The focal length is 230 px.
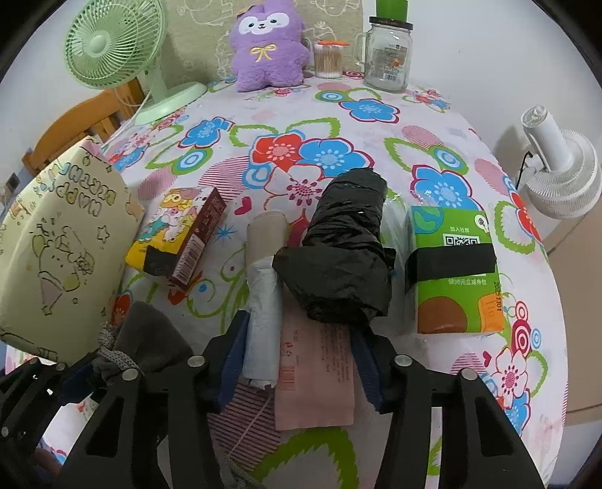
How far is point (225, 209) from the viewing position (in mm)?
179

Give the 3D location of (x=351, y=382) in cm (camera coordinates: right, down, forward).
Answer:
(2.7, 6.3, 10.3)

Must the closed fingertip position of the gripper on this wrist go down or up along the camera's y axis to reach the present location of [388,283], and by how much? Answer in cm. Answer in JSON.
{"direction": "up", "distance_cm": 2.5}

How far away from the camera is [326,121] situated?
24.3cm

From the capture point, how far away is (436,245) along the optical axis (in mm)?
107

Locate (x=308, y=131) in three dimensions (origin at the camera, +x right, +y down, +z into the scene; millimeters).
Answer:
(11, -141, 232)

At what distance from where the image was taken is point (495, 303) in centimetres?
8.6

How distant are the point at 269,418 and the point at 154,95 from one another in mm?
562

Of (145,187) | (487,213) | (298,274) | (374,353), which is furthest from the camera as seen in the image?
(145,187)

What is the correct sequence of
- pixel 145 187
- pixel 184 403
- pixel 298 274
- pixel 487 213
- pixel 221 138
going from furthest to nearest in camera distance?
pixel 221 138
pixel 145 187
pixel 487 213
pixel 298 274
pixel 184 403

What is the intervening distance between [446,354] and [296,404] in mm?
92

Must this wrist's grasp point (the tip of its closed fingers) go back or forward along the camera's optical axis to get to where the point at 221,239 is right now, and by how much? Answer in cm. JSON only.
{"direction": "forward", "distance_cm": 3.5}

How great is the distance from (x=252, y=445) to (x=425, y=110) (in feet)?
1.438

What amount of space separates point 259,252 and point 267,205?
0.062 m

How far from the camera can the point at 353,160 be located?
0.656 feet

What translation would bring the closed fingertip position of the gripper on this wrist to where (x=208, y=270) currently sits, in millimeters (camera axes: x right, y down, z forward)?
(-64, -28, 23)

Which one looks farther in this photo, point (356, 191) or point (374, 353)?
point (356, 191)

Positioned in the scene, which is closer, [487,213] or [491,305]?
[491,305]

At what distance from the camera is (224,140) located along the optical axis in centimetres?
23.8

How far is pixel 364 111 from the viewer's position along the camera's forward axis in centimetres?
25.8

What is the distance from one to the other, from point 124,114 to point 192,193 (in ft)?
1.992

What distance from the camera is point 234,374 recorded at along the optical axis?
0.276 feet

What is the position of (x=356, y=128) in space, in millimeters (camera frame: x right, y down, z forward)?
(66, -150, 233)

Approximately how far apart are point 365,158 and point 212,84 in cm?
45.6

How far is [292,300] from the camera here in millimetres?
122

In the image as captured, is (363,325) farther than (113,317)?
No

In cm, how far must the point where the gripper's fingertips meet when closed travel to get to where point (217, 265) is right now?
7.0
